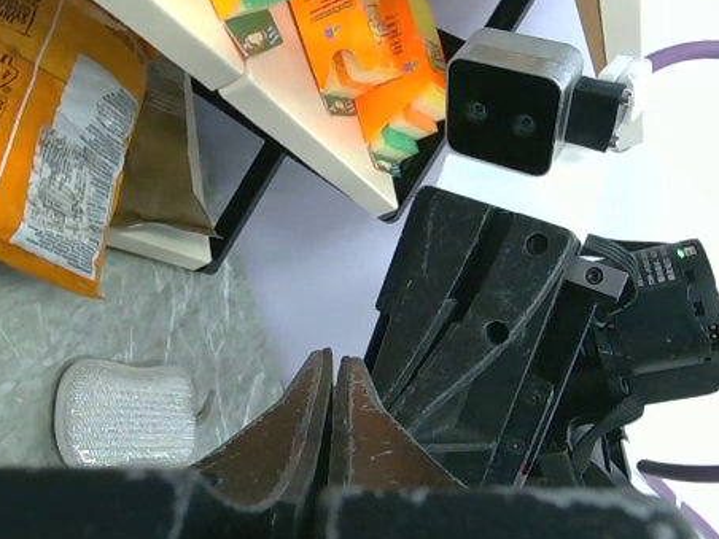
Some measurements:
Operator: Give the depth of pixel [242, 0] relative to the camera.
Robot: 32.1 cm.
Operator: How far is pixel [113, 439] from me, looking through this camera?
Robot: 47.0 cm.
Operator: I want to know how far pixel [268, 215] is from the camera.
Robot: 76.6 cm.
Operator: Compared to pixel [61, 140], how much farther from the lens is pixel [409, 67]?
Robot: 6.9 cm.
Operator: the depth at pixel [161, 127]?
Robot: 53.2 cm.
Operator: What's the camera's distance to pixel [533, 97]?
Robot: 20.8 cm.
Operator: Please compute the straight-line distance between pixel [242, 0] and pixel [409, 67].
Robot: 19.8 cm.
